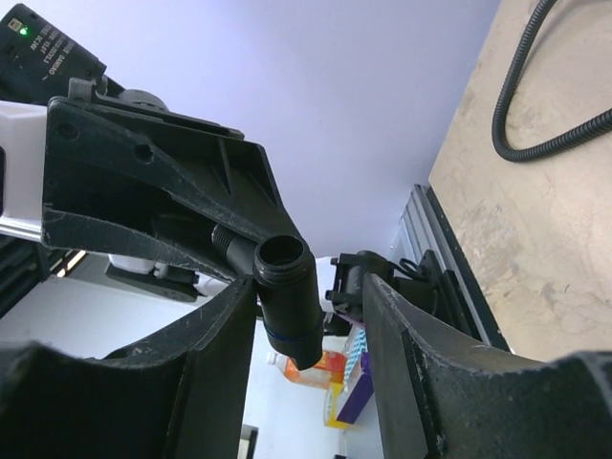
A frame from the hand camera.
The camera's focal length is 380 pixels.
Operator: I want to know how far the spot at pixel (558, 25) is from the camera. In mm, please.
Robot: Approximately 388 mm.
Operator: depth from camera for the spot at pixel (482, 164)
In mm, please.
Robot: Approximately 494 mm.
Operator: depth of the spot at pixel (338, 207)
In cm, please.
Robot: Approximately 78 cm.
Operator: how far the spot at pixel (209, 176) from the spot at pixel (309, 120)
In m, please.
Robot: Approximately 0.53 m.
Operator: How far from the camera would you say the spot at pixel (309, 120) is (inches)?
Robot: Approximately 27 in.
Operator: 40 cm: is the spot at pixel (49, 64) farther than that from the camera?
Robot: No.
